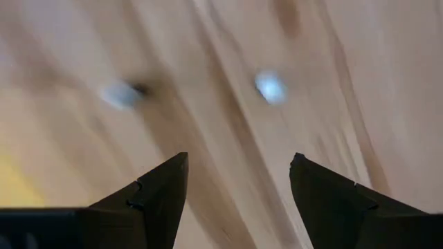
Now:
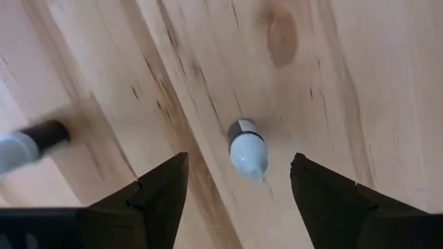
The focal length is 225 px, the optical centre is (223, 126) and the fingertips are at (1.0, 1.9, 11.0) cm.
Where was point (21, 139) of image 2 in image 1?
[120, 90]
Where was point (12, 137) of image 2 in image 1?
[115, 88]
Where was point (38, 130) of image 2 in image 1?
[130, 84]
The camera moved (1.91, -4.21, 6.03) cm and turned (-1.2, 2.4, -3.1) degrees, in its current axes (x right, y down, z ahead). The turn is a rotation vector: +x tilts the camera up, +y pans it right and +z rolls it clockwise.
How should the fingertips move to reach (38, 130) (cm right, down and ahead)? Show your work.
In image 1: (130, 84)
Lens distortion: small
Corrected for the turn = (130, 84) rotated by (1.2, -2.4, 3.1) degrees = (121, 73)
Disparity in x = 121 - 38 = 83 px
Pixels from centre = 121 - 223 = -102 px
Depth = (focal length · move right - pixels from centre · move ahead) / disparity = (225 · 1.91 - (-102) · 6.03) / 83 = (429.75 - (-615.06)) / 83 = 1044.81 / 83 = 12.6 cm
Right of the camera = (x - centre x) · depth / focal length = (38 - 223) · 12.6 / 225 = -10.4 cm
Down from the camera = (y - centre y) · depth / focal length = (130 - 126) · 12.6 / 225 = 0.2 cm
Offset = (right, down, depth) - fingertips = (-10.4, 0.2, 12.6) - (1.0, 1.9, 11.0) = (-11.4, -1.7, 1.6) cm
Between the fingers? no
